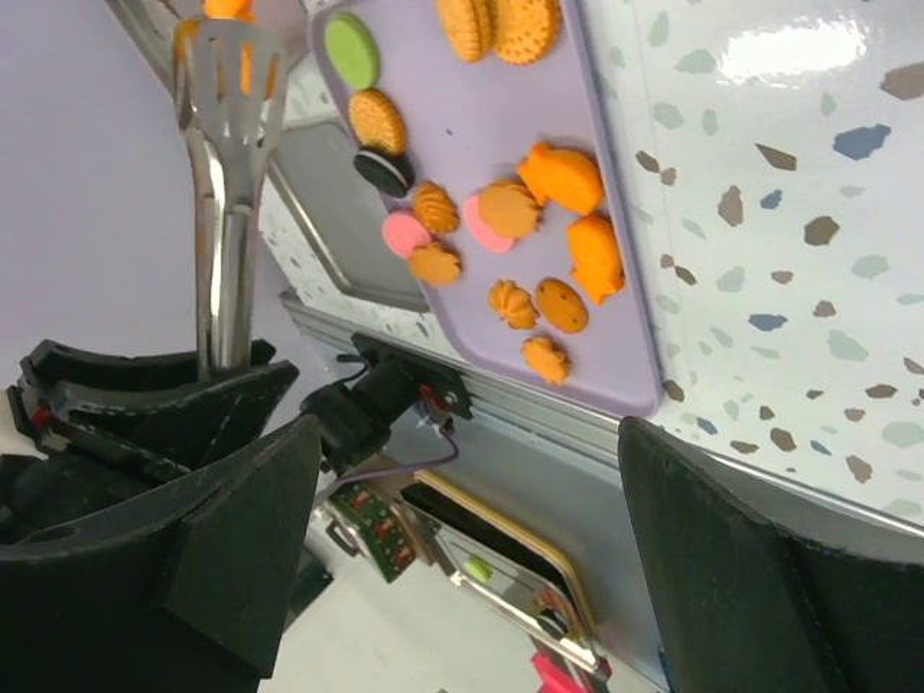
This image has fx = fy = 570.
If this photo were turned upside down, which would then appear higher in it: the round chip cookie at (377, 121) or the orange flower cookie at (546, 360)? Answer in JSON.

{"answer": "the orange flower cookie"}

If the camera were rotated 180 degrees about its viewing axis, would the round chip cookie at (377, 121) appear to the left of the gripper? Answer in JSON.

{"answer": "no"}

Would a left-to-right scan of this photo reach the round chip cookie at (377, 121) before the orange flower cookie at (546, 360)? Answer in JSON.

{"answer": "yes"}

